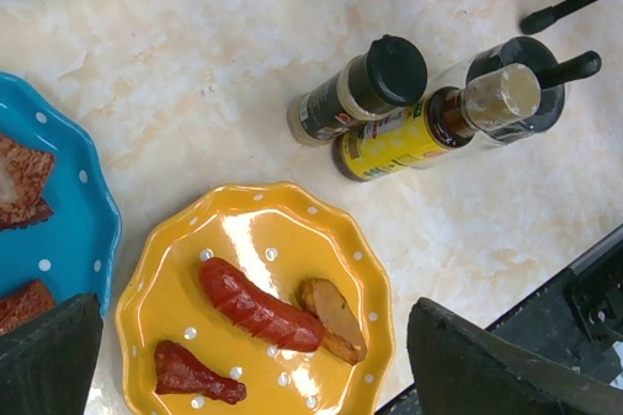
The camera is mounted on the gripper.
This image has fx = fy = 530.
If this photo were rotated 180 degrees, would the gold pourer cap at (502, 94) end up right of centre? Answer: No.
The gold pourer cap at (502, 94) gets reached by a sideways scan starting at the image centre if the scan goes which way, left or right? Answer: Right.
